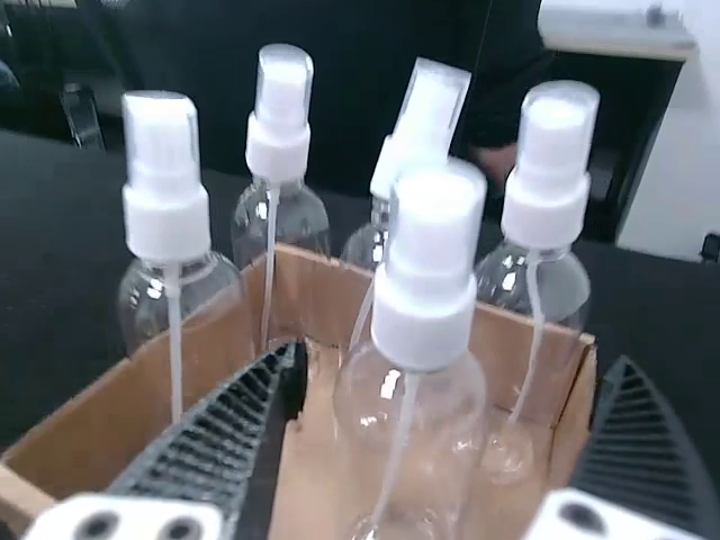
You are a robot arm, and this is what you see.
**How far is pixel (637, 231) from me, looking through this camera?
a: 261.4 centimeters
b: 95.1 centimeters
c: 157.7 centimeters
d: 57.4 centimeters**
c: 157.7 centimeters

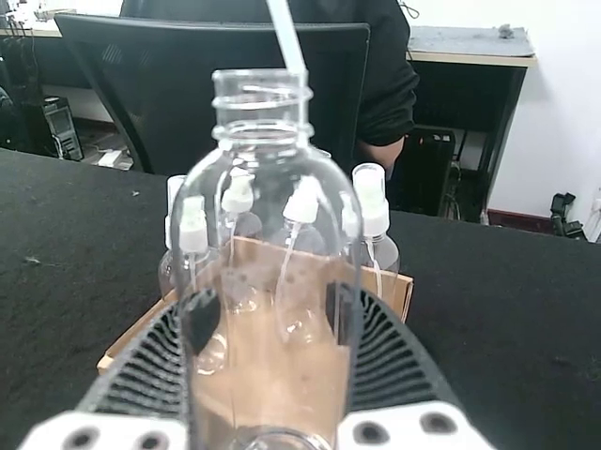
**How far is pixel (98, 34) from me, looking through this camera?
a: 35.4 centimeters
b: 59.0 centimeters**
b: 59.0 centimeters

